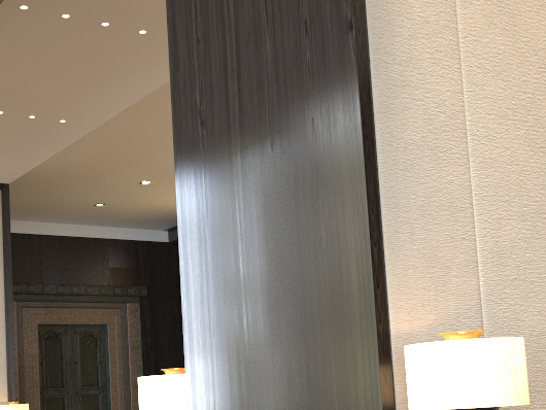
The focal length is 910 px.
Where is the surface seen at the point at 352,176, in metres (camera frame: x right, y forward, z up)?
(0.28, 3.24, 0.10)

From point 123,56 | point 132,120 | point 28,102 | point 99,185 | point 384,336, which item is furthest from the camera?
point 99,185

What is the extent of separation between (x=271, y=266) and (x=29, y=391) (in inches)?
468

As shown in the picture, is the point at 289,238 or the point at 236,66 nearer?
the point at 289,238

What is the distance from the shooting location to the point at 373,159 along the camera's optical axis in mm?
3266

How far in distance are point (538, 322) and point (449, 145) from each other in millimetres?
796

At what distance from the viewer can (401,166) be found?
11.0 ft

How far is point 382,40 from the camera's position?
3.42m

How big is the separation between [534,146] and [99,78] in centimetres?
540

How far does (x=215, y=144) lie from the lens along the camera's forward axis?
3.97 metres

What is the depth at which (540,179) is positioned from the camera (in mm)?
3817

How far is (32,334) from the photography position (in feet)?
48.3

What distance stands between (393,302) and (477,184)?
0.68 metres

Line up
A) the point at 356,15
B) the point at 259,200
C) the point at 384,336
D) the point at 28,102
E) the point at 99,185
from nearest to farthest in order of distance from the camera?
the point at 384,336 → the point at 356,15 → the point at 259,200 → the point at 28,102 → the point at 99,185

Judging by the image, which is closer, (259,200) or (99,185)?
(259,200)

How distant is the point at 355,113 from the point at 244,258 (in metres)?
0.82

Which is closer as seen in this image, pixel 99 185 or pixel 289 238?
pixel 289 238

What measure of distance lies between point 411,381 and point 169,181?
1053 centimetres

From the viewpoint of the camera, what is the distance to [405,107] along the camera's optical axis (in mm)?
3418

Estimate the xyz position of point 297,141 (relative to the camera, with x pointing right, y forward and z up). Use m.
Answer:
(0.09, 3.51, 0.24)

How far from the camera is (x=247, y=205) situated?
3747 mm

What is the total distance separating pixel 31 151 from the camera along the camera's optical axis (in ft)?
34.5

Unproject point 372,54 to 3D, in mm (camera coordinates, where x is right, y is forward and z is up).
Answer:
(354, 3375, 535)
